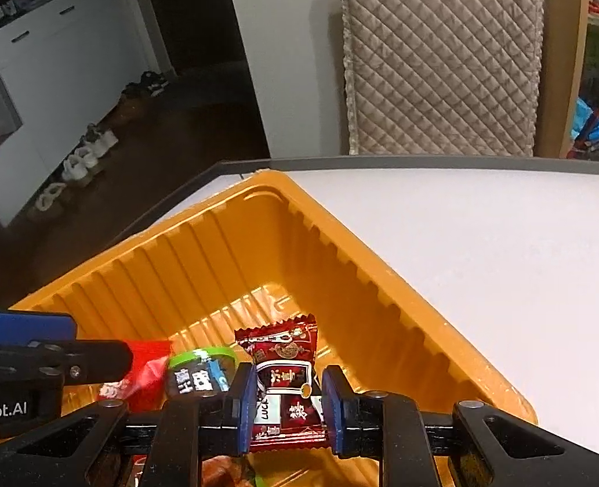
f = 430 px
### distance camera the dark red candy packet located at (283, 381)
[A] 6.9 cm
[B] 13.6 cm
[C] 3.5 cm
B

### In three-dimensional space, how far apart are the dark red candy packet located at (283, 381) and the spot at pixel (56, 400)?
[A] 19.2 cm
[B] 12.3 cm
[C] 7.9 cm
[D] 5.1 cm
C

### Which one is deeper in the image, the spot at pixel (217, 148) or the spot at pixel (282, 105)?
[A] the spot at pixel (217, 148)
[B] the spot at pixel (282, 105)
A

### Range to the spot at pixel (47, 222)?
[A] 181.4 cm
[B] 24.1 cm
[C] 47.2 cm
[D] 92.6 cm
A

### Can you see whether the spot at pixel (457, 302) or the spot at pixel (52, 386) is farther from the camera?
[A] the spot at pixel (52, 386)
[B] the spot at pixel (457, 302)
B

